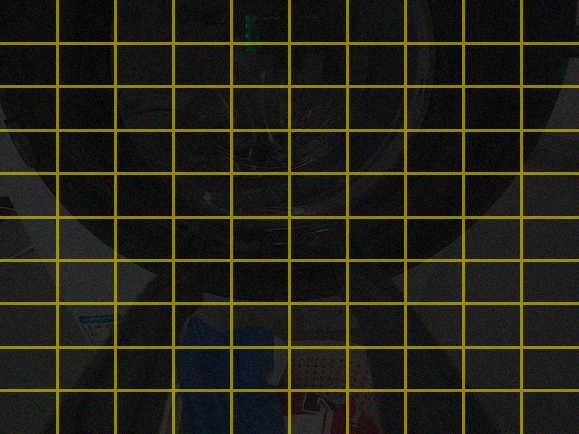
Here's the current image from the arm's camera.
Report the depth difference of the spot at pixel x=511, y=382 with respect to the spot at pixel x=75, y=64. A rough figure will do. 30cm.
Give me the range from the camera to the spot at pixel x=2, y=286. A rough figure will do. 67cm.
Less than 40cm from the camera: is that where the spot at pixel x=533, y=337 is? No.
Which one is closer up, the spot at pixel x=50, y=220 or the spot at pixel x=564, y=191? The spot at pixel x=50, y=220.
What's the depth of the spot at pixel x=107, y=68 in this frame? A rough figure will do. 28cm.
